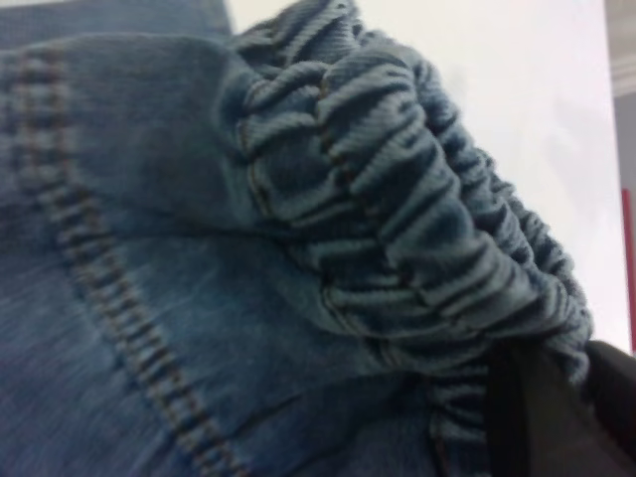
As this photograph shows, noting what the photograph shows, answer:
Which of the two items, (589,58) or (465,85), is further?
(589,58)

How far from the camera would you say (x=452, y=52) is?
0.478 metres

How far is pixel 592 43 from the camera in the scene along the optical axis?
67.5cm

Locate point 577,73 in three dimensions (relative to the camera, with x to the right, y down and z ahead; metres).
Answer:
(0.264, -0.181, 0.641)

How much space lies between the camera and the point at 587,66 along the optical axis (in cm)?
66.2

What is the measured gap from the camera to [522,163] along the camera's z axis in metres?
0.544

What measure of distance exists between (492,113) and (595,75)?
23.8 centimetres

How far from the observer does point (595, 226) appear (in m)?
0.646

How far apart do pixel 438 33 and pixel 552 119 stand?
0.614 feet

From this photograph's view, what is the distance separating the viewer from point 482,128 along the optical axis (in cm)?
50.1

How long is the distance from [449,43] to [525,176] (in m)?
0.145

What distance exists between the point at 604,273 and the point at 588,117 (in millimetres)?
167

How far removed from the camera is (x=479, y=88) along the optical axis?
1.647 ft

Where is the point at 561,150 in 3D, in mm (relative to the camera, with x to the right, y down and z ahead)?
(233, -94, 603)

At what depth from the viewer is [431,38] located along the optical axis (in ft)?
1.503

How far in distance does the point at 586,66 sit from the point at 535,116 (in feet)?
0.478

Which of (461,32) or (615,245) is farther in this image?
(615,245)

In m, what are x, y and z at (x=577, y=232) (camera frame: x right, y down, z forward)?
(0.254, -0.014, 0.615)

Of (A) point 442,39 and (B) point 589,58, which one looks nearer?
(A) point 442,39

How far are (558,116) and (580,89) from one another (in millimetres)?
68

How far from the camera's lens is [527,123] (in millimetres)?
556
